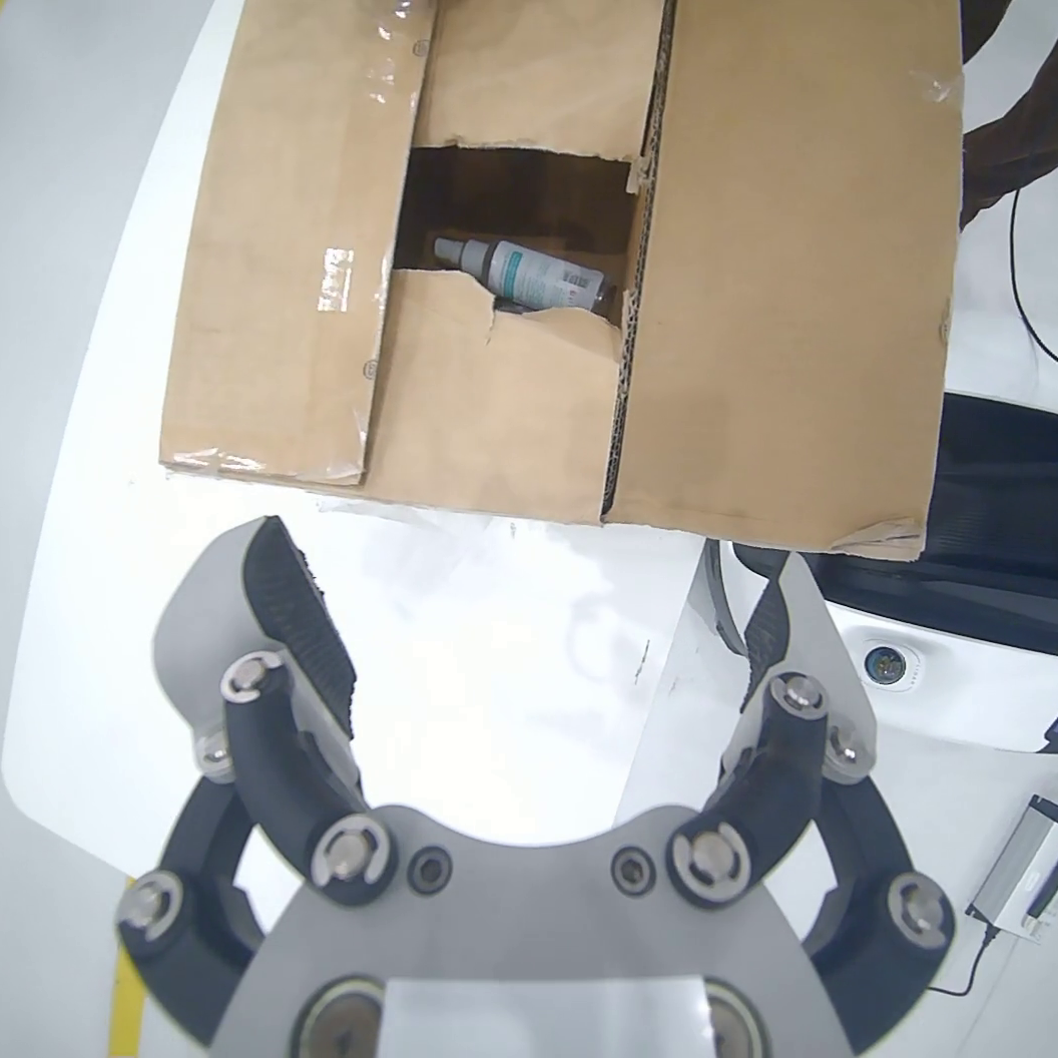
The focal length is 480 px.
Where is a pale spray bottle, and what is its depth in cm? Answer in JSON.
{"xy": [529, 278], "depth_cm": 34.7}
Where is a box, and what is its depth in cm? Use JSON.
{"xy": [776, 249], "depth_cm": 19.1}
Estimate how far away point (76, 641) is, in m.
0.437
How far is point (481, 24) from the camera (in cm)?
22.7
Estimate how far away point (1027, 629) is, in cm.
59.2
